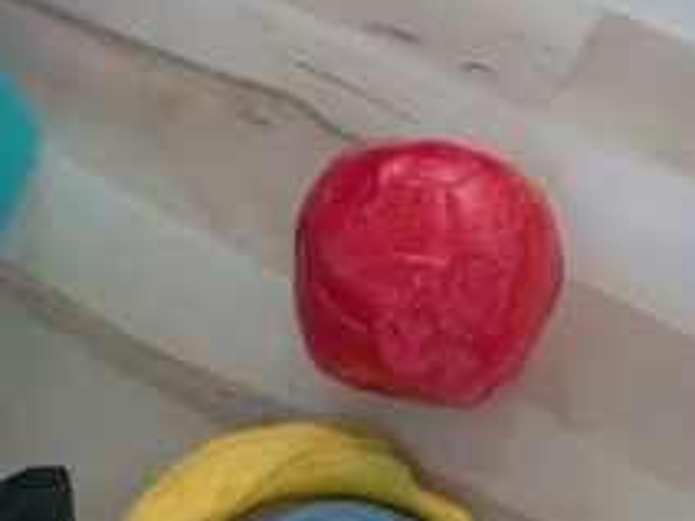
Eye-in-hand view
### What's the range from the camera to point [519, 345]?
About 29.4 cm.

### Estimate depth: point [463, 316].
I'd estimate 28.2 cm.

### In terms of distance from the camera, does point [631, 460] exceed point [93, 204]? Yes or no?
no

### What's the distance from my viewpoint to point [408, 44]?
I'd say 38.1 cm.

